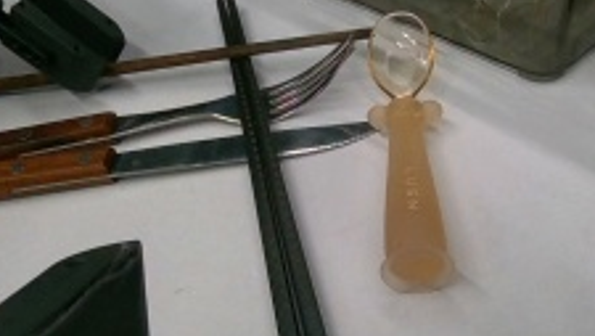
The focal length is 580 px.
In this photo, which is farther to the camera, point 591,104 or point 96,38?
point 96,38

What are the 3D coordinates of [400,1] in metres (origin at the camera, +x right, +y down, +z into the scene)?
(0.047, -0.074, 0.263)

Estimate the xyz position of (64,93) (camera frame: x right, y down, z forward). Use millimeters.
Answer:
(-109, -34, 289)

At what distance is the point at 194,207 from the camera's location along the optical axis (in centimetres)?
21.2

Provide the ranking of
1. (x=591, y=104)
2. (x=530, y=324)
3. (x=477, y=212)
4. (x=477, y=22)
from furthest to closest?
(x=477, y=22) → (x=591, y=104) → (x=477, y=212) → (x=530, y=324)

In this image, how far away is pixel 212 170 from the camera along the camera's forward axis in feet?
0.736

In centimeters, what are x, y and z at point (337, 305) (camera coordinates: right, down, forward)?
(1.2, 4.1, 16.7)

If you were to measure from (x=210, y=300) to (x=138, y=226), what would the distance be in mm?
48

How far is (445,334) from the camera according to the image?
152mm

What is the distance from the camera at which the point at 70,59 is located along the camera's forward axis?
0.864ft

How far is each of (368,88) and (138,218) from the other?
0.343 feet

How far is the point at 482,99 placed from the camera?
0.221 metres

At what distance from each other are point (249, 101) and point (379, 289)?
0.107 metres

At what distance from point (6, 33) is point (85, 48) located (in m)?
0.031

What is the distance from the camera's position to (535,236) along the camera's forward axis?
16.8 cm

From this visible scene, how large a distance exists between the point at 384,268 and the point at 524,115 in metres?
0.089

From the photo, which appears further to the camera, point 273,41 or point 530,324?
point 273,41

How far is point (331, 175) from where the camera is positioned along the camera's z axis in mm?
208

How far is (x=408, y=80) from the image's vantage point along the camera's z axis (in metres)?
0.235

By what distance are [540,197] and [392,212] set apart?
50 millimetres

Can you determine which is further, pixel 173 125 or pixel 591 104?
pixel 173 125

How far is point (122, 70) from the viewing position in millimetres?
278

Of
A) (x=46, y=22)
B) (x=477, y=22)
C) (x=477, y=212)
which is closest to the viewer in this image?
(x=477, y=212)
